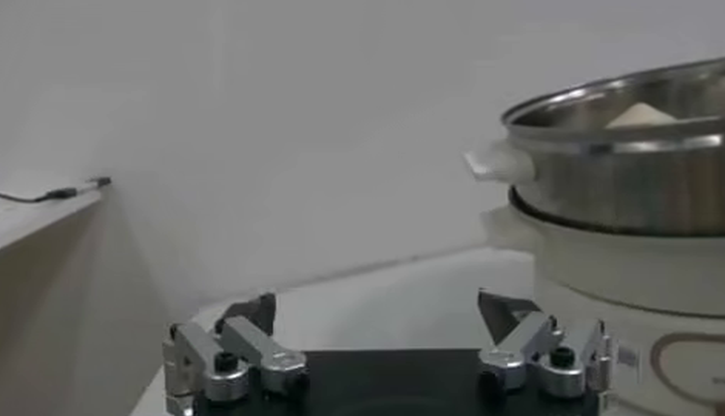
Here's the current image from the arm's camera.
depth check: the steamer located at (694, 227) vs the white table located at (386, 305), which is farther white table
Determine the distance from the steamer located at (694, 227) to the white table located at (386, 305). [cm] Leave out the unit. 38.5
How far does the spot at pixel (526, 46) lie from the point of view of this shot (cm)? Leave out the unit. 68.1
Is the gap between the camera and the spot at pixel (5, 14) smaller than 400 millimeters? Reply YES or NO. NO
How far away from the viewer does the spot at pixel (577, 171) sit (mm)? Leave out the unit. 347
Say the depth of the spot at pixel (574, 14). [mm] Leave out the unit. 670
